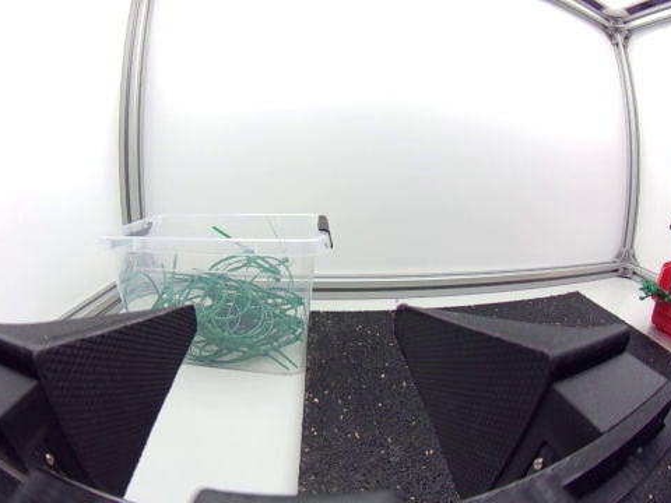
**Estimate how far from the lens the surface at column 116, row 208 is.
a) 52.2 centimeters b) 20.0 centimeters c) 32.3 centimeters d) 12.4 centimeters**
a)

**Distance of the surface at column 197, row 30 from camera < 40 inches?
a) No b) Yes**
b)

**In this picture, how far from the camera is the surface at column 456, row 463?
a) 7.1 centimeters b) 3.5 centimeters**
a)

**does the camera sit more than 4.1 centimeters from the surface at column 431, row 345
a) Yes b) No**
a)

